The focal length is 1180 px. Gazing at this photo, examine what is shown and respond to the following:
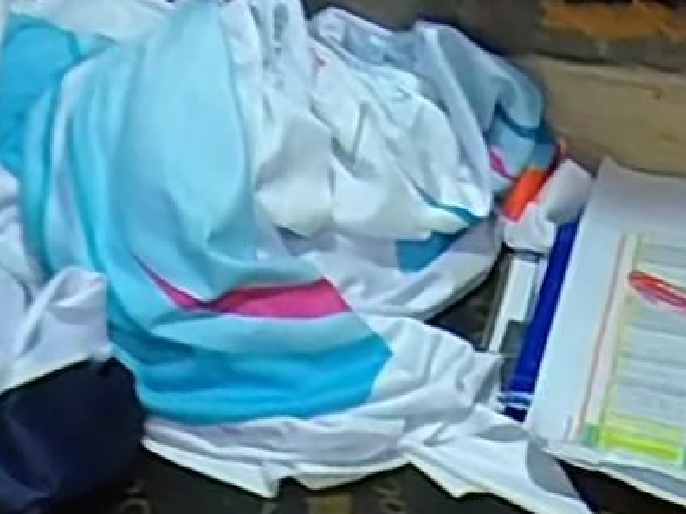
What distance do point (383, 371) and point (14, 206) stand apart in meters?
0.28

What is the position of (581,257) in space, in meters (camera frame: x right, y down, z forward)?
(0.164, 0.000, 0.821)

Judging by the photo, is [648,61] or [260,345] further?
[648,61]

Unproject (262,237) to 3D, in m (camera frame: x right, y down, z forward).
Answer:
(-0.050, -0.012, 0.725)

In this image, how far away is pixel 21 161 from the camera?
78.1 cm

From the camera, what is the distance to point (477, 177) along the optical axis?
0.80m

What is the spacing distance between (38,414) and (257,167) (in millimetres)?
206

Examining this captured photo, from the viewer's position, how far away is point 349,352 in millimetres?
705

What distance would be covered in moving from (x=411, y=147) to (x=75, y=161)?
22.1 cm

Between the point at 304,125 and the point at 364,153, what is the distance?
47 mm

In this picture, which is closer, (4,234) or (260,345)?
(260,345)

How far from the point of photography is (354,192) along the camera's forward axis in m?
0.77

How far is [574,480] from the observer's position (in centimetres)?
66.1

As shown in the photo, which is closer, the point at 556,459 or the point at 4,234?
the point at 556,459

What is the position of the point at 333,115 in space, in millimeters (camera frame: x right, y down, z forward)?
(-6, -93, 767)

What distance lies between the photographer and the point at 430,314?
785 mm

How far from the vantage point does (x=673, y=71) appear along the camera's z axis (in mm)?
794

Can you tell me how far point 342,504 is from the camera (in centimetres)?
67.1

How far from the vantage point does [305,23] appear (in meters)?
0.80

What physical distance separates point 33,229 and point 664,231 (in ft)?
1.39

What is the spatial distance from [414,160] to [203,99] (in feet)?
0.48
